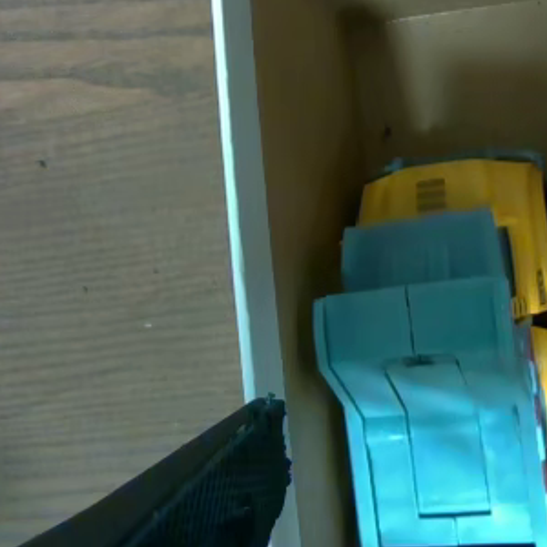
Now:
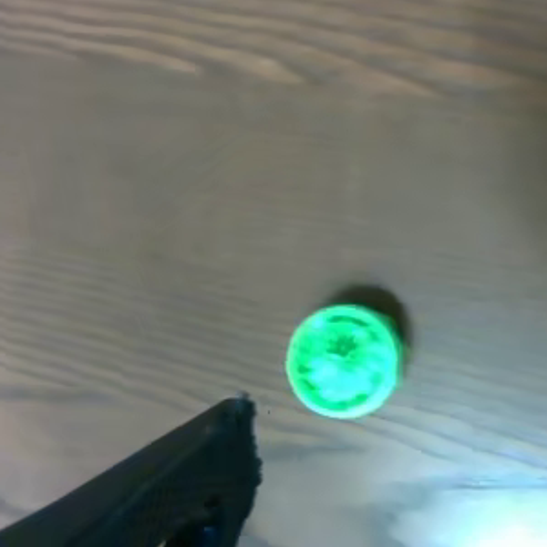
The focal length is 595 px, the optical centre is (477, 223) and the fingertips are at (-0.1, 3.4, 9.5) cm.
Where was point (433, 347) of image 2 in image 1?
[13, 470]
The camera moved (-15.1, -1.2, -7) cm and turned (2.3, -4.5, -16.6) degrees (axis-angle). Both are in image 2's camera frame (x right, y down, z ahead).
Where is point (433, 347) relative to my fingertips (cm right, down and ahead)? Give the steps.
Same point in image 1: (13, 470)
Lens distortion: small
With the camera's turn undone = (13, 470) rotated by (-2.3, 4.5, 16.6) degrees = (28, 352)
Shift in x = 28 − 433 = -405 px
Pixels from centre = 28 − 477 = -449 px
Depth = (focal length × move right − pixels from centre × move ahead) ÷ shift = (595 × (-15.1) − (-449) × (-7)) ÷ (-405) = (-8984.5 − 3143) ÷ (-405) = -12127.5 ÷ (-405) = 29.9 cm
Right of the camera = (x − centre x) × depth ÷ focal length = (433 − 477) × 29.9 ÷ 595 = -2.2 cm
Down from the camera = (y − centre y) × depth ÷ focal length = (347 − 223) × 29.9 ÷ 595 = 6.2 cm
Offset = (right, down, depth) − fingertips = (-2.2, 6.2, 29.9) − (-0.1, 3.4, 9.5) = (-2.1, 2.8, 20.4) cm
Between the fingers? no
